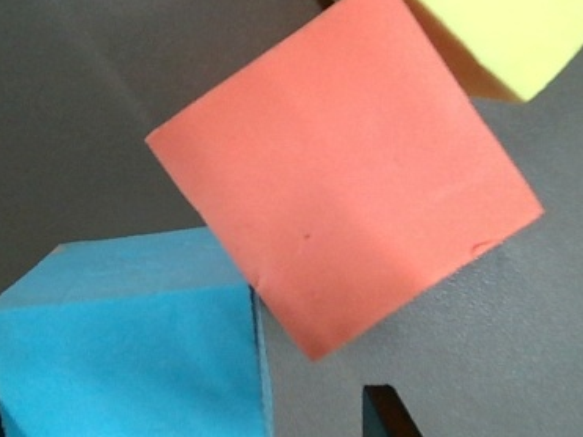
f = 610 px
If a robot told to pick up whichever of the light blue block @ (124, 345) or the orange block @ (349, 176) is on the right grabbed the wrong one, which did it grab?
The light blue block.

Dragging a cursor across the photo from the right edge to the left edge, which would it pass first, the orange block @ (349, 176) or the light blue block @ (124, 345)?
The orange block.

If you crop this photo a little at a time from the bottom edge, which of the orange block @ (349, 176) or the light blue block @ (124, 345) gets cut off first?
The light blue block.

